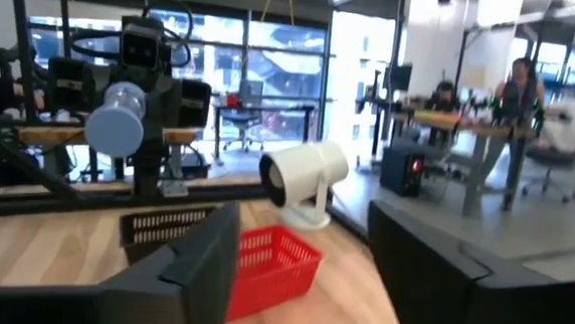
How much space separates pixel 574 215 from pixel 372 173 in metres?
1.995

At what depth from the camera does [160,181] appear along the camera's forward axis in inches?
28.77

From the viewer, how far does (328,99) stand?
15.501 ft

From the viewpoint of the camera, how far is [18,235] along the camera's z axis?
525mm

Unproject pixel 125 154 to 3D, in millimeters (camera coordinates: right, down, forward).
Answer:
(-134, -6, 267)

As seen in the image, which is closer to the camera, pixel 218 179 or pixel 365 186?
pixel 218 179

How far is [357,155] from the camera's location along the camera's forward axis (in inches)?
171.17

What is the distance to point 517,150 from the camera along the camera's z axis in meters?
2.993

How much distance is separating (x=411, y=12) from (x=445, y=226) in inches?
124.12

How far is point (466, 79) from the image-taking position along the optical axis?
3.118 m

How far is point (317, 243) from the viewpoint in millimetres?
585

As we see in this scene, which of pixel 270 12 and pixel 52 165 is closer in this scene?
pixel 52 165

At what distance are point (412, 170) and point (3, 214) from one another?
3249 millimetres

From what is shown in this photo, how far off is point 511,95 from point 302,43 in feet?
8.472

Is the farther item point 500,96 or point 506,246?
point 500,96

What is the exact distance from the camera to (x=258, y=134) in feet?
14.812

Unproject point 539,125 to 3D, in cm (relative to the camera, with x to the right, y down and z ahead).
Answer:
(222.8, -32.5, 292.9)
